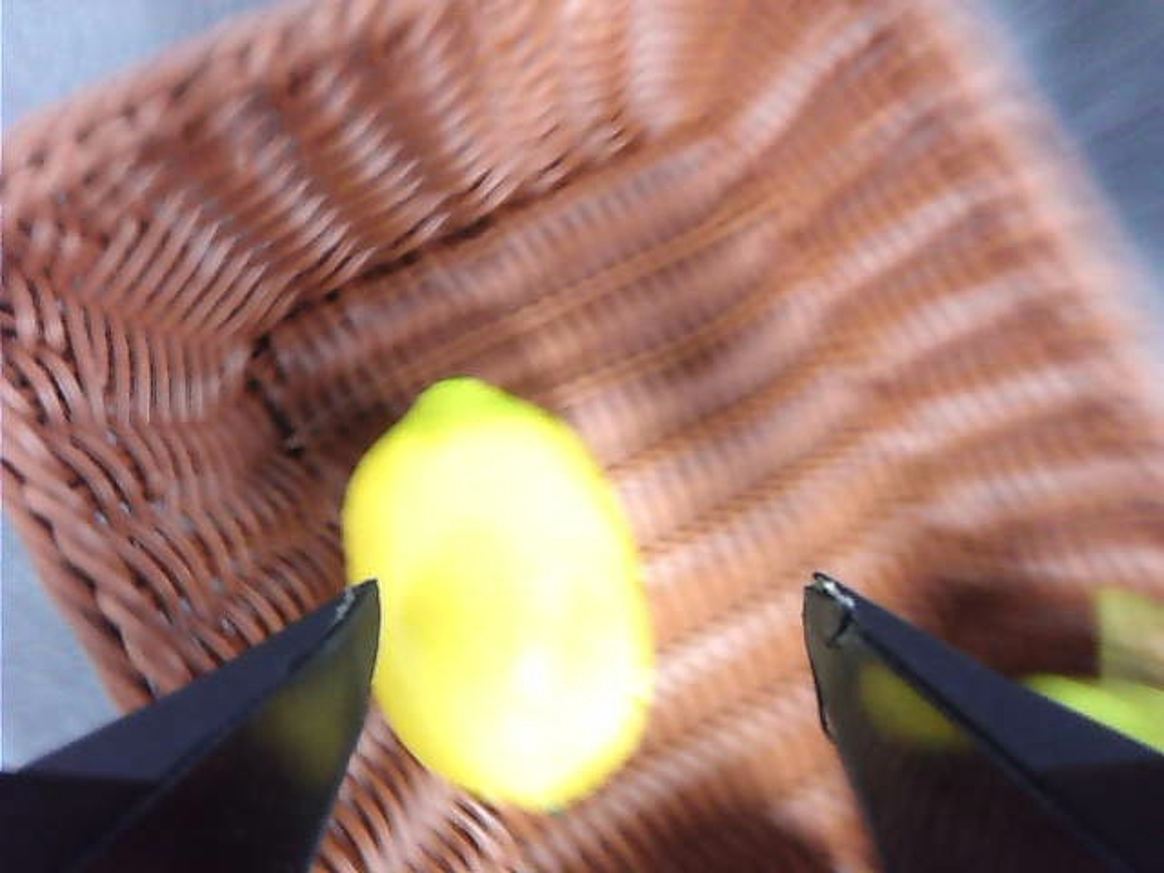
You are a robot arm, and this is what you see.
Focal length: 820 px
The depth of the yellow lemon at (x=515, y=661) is 14.7 cm.
